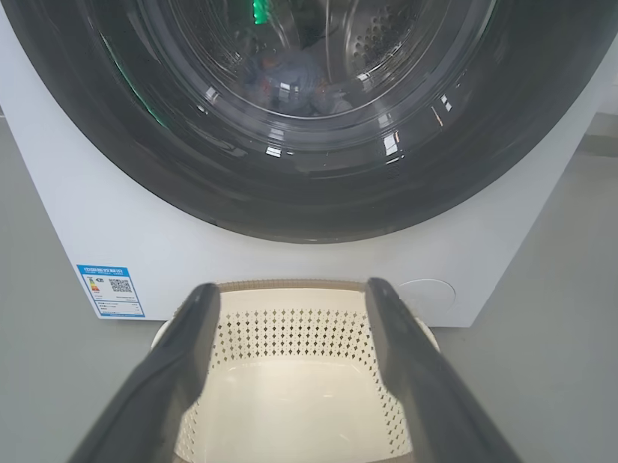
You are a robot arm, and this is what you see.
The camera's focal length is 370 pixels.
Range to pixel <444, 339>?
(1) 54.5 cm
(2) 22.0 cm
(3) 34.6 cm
1
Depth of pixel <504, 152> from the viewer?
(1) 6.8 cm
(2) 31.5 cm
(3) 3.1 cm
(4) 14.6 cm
2
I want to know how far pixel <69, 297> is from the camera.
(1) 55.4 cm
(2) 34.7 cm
1
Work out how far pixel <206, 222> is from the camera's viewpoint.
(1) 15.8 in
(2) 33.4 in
1
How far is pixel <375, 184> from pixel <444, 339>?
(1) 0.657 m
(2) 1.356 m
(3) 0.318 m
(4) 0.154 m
3
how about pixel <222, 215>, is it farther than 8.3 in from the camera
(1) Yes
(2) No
1
